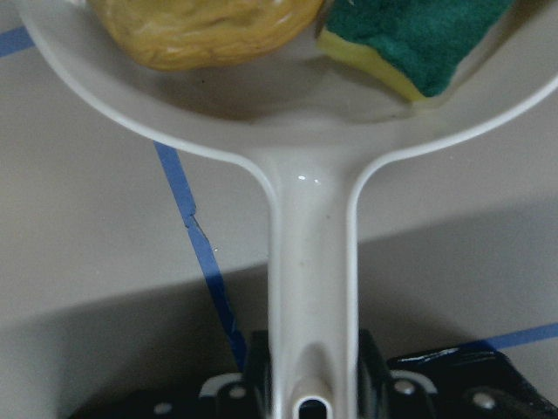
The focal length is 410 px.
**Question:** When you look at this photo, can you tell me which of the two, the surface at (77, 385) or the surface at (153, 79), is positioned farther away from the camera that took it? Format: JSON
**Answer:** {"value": "surface at (77, 385)"}

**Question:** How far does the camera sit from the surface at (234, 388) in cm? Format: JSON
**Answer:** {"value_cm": 11.3}

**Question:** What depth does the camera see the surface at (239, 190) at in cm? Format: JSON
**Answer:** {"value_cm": 21.8}

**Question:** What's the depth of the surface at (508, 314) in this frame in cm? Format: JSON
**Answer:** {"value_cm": 23.5}

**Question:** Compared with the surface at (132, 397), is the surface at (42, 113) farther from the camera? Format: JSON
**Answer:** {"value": false}

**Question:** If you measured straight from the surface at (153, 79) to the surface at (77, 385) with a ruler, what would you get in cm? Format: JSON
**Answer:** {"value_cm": 20.1}

